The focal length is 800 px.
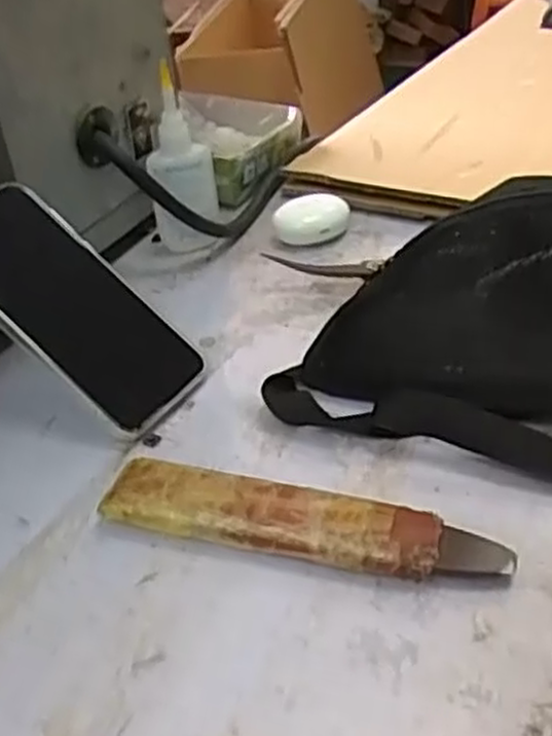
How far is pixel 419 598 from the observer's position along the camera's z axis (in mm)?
341

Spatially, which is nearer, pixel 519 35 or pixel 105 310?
pixel 105 310

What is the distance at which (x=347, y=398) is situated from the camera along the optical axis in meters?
0.449

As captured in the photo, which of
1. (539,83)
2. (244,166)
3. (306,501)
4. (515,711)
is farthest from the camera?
(539,83)

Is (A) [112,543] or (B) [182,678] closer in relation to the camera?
(B) [182,678]

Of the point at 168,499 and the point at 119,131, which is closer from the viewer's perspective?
the point at 168,499

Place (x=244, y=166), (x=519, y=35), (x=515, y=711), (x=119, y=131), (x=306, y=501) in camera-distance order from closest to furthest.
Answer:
(x=515, y=711) → (x=306, y=501) → (x=119, y=131) → (x=244, y=166) → (x=519, y=35)

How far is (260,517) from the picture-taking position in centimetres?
36.4

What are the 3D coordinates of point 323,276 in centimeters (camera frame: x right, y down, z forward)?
(3.2, -6.3, 54.3)

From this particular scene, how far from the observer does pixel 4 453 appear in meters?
0.440

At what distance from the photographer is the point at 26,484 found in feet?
1.365

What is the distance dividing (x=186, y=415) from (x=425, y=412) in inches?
5.28

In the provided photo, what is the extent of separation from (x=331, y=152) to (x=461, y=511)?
381 millimetres

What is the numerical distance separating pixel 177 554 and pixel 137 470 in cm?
4.9

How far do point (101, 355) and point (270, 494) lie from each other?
0.440ft

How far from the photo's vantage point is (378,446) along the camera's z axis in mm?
419

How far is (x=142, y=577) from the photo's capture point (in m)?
0.365

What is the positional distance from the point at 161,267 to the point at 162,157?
0.079 m

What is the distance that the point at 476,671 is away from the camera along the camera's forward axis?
312mm

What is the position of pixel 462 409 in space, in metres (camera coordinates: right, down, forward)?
(0.092, 0.021, 0.394)

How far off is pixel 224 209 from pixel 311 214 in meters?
0.094

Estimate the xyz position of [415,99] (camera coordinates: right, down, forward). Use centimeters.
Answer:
(13.1, -25.2, 74.6)

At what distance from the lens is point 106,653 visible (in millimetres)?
333
